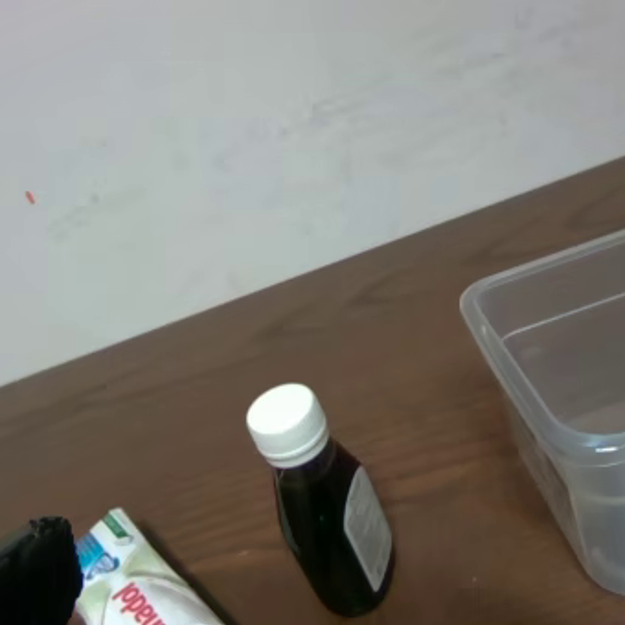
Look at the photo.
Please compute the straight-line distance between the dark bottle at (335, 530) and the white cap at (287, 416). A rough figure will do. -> Close to 6 cm.
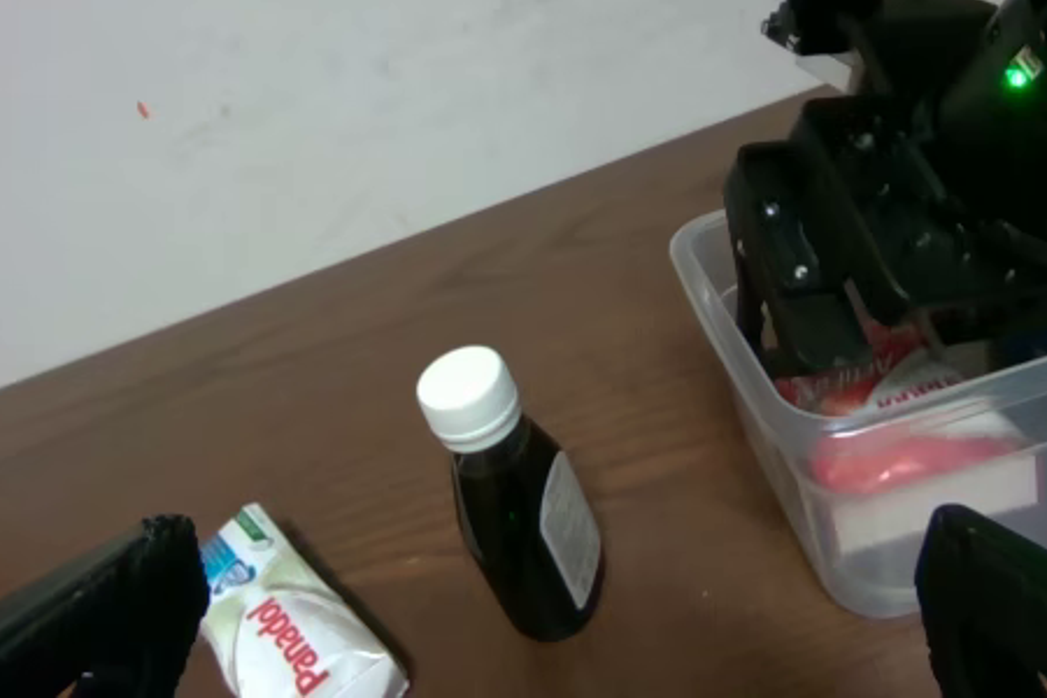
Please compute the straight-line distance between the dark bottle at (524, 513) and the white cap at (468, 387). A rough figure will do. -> Close to 5 cm.
